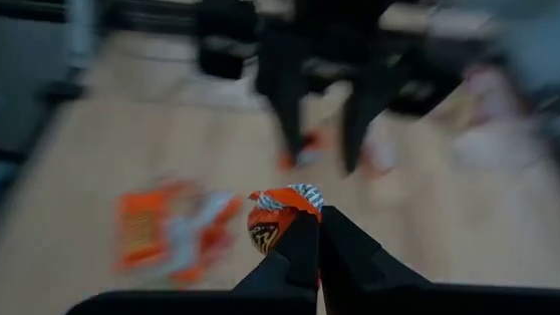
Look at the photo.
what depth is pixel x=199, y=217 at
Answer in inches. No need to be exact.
14
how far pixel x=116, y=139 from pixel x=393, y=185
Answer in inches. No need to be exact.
15
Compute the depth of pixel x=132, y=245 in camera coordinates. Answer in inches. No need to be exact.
13
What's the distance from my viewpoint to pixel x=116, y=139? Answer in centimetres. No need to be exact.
43
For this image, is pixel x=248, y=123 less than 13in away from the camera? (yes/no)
No
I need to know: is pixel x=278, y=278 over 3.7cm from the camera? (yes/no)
Yes
